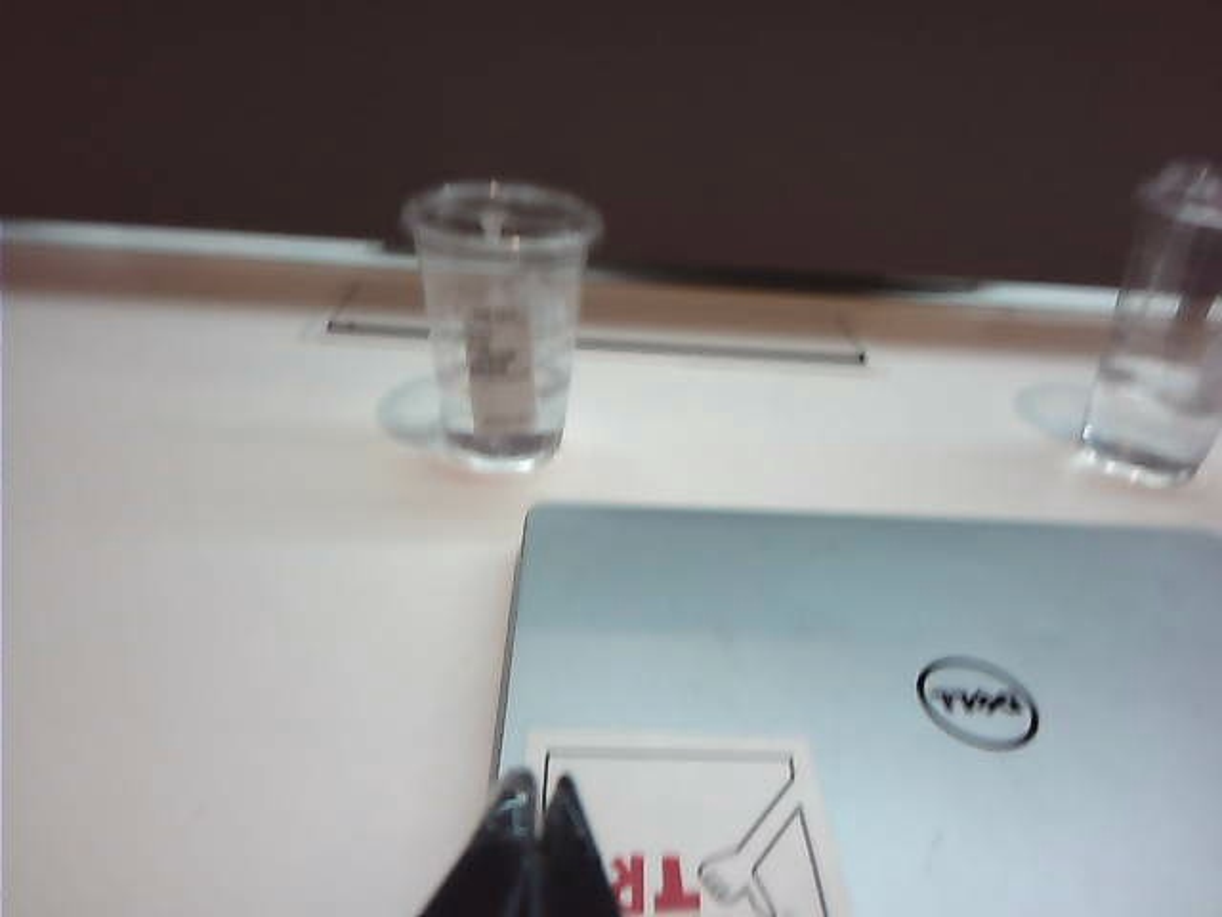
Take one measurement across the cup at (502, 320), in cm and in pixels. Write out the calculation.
Physical span ≈ 14.5 cm
Opposite edges: (502, 182), (502, 469)
Apparent span = 469 - 182 = 287 px
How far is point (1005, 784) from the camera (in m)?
0.273
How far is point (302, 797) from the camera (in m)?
0.273
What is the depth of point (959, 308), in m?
0.725
